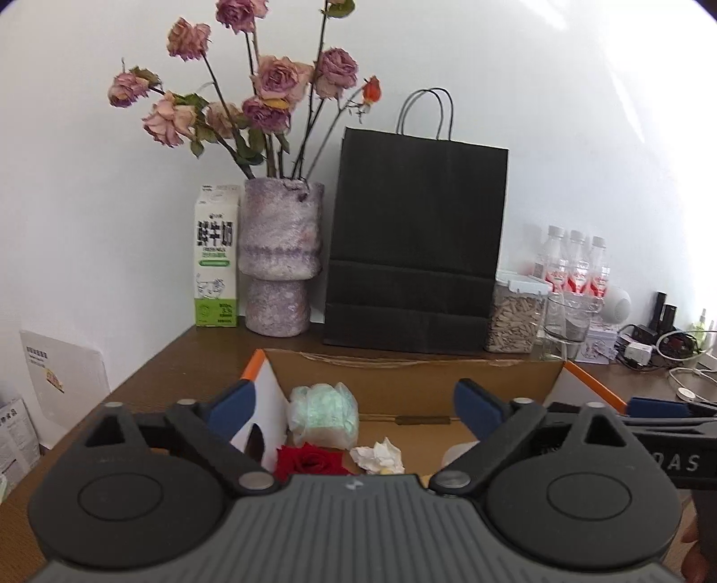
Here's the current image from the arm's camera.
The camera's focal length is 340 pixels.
Q1. Find the milk carton and give the pixel. Answer in JSON.
A1. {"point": [216, 256]}

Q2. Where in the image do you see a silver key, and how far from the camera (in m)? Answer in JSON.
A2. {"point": null, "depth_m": null}

Q3. Locate a seed jar with one point. Answer in JSON.
A3. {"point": [516, 316]}

Q4. Locate the black paper bag with one point. Answer in JSON.
A4. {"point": [415, 242]}

Q5. Along the viewing direction, how far away is point x=437, y=244 in m? Answer in JSON.
A5. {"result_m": 0.474}

